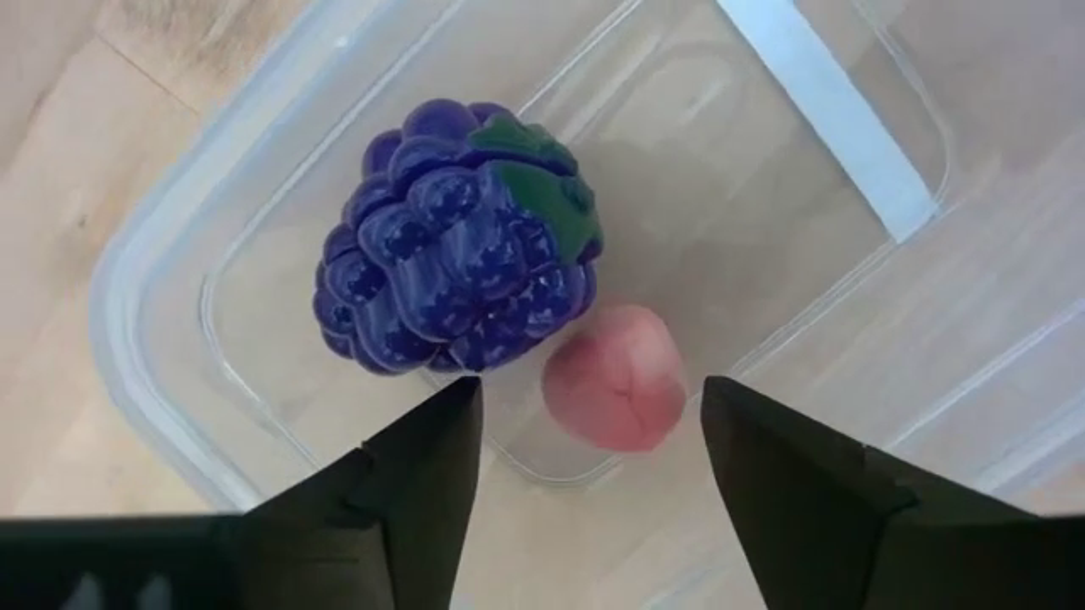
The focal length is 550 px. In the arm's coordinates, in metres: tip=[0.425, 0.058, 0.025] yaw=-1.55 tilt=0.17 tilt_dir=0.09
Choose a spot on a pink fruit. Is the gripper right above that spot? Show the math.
Pink fruit: at (614, 377)
Spot straight below the gripper: (596, 399)
Gap right in the picture ≈ 0.003 m
Gap up in the picture ≈ 0.005 m
Picture right, in the arm's axes = (cos(yaw), sin(yaw)) = (cos(-1.55), sin(-1.55)) = (0.021, -1.000)
Picture up, in the arm's axes = (-sin(yaw), cos(yaw)) = (1.000, 0.021)
Move = gap right · picture right + gap up · picture up = 0.003 · (0.021, -1.000) + 0.005 · (1.000, 0.021) = (0.005, -0.003) m
Goal = tip + move = (0.425, 0.058) + (0.005, -0.003) = (0.430, 0.055) m
Distance to move = √(0.005² + (-0.003)²) = 0.006 m
Lined up (within 0.02 m)? 0.006 < 0.02, so yes
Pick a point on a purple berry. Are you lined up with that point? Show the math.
Purple berry: at (453, 238)
Spot straight below the gripper: (596, 399)
Gap right in the picture ≈ -0.025 m
Gap up in the picture ≈ 0.034 m
Picture right, in the arm's axes = (cos(yaw), sin(yaw)) = (cos(-1.55), sin(-1.55)) = (0.021, -1.000)
Picture up, in the arm's axes = (-sin(yaw), cos(yaw)) = (1.000, 0.021)
Move = gap right · picture right + gap up · picture up = -0.025 · (0.021, -1.000) + 0.034 · (1.000, 0.021) = (0.033, 0.026) m
Goal = tip + move = (0.425, 0.058) + (0.033, 0.026) = (0.458, 0.084) m
Distance to move = √(0.033² + 0.026²) = 0.042 m
Lined up (within 0.02 m)? 0.042 ≥ 0.02, so no
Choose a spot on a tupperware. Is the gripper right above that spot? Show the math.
Tupperware: at (153, 322)
Spot straight below the gripper: (596, 399)
Gap right in the picture ≈ -0.114 m
Gap up in the picture ≈ 0.010 m
Picture right, in the arm's axes = (cos(yaw), sin(yaw)) = (cos(-1.55), sin(-1.55)) = (0.021, -1.000)
Picture up, in the arm's axes = (-sin(yaw), cos(yaw)) = (1.000, 0.021)
Move = gap right · picture right + gap up · picture up = -0.114 · (0.021, -1.000) + 0.010 · (1.000, 0.021) = (0.008, 0.114) m
Goal = tip + move = (0.425, 0.058) + (0.008, 0.114) = (0.433, 0.172) m
Distance to move = √(0.008² + 0.114²) = 0.114 m
Lined up (within 0.02 m)? 0.114 ≥ 0.02, so no
